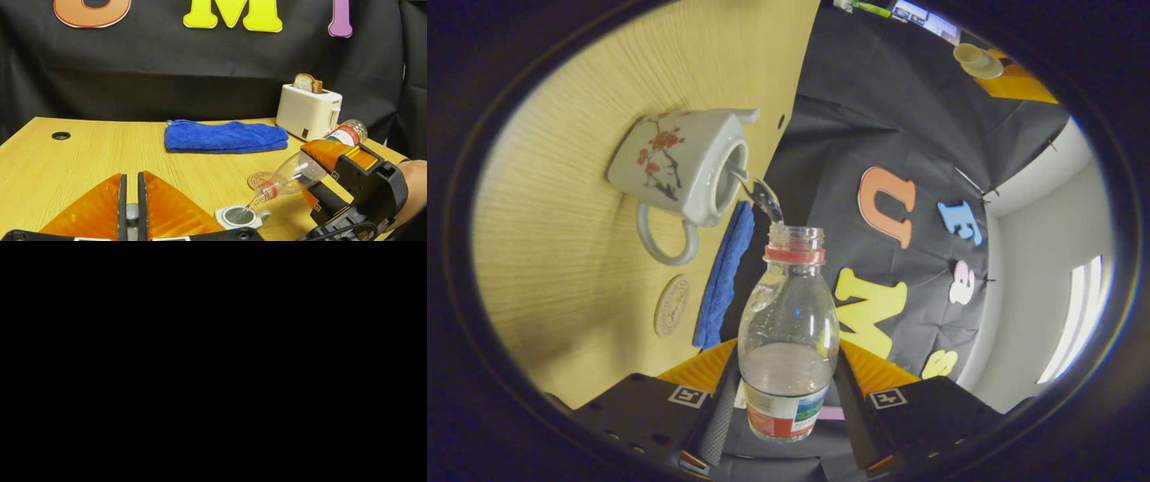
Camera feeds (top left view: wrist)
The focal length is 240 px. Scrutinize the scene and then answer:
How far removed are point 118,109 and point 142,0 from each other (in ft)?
1.33

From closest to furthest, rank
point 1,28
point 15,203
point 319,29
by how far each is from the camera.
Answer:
1. point 15,203
2. point 1,28
3. point 319,29

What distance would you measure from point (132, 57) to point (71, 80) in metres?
0.21

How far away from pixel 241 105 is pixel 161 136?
303mm

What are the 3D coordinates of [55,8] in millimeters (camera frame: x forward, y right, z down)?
(518, -469, -389)

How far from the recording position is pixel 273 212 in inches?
15.10

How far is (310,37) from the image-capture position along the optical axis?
75.3 cm

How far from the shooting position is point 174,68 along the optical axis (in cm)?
68.3

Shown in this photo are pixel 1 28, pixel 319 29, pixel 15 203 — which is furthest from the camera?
pixel 319 29

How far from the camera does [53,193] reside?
0.31 meters

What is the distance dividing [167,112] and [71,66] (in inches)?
13.75

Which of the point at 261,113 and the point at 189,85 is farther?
the point at 261,113

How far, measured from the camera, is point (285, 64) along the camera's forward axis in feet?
2.52

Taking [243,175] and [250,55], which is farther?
[250,55]

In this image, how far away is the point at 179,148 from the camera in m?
0.57

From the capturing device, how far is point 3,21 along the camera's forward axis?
0.45m

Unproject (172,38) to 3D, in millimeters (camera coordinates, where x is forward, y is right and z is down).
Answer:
(660, -117, -281)

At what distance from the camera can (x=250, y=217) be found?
0.958 ft

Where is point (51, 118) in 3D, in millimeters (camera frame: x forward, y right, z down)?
(617, -508, 11)

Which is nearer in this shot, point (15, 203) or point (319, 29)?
point (15, 203)

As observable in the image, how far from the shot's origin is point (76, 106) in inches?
25.44

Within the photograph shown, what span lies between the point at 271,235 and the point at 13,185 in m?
0.44

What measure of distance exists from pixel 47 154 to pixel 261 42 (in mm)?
719
